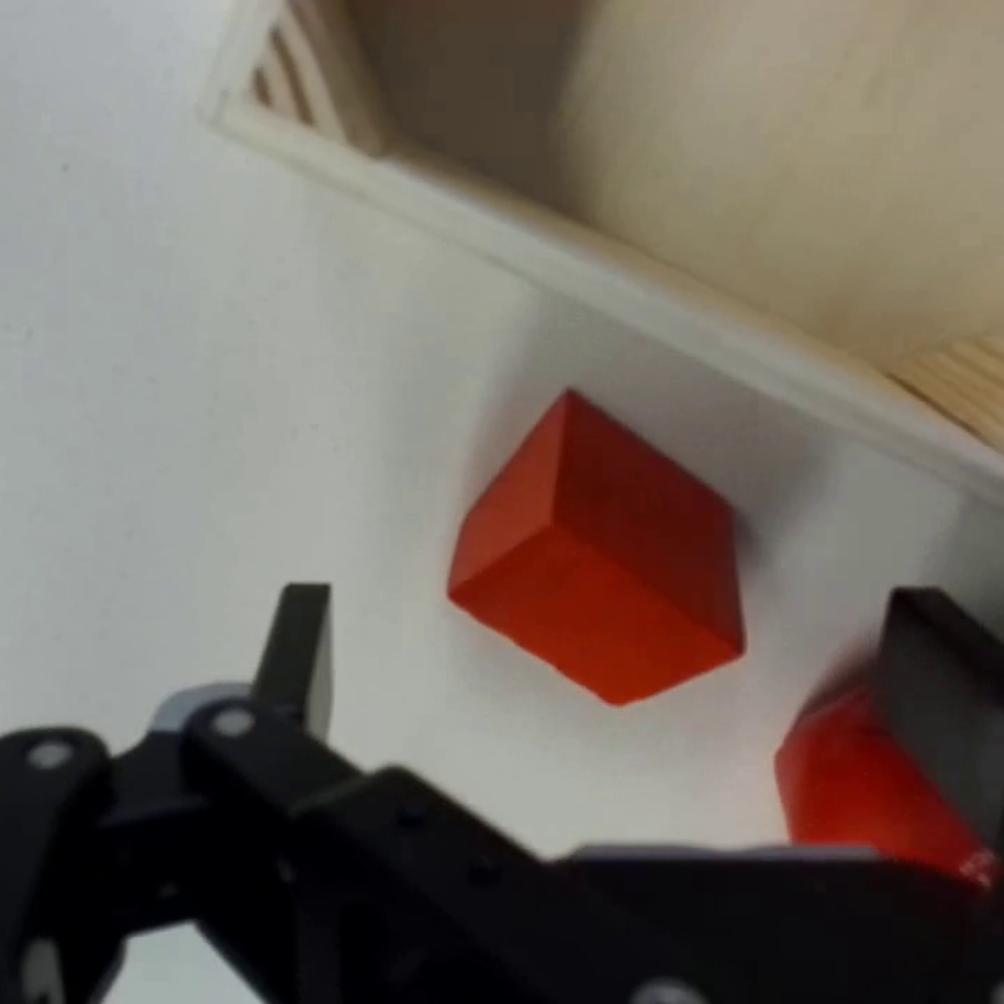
To pick up the red cube, how wide is it across? Tell me briefly. 5.1 cm or so.
Quick check: how far is the red cube seen at (598, 551) from the counter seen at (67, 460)? Tell me briefly. Around 10.1 cm, point to point.
